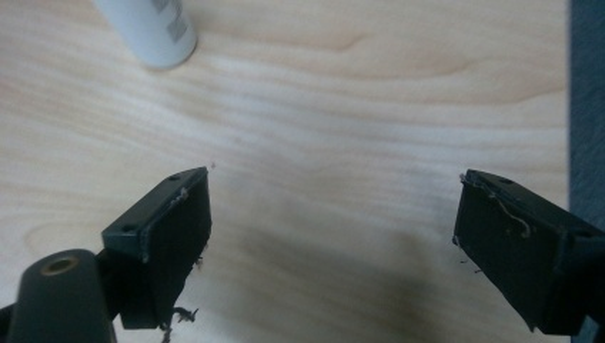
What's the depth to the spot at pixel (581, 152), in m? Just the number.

0.127

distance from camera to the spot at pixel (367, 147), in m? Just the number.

0.130

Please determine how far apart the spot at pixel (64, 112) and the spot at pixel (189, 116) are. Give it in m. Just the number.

0.057

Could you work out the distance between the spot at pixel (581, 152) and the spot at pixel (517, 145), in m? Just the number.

0.026

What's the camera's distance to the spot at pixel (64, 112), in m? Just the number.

0.139

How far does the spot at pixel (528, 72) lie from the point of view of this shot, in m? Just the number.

0.141

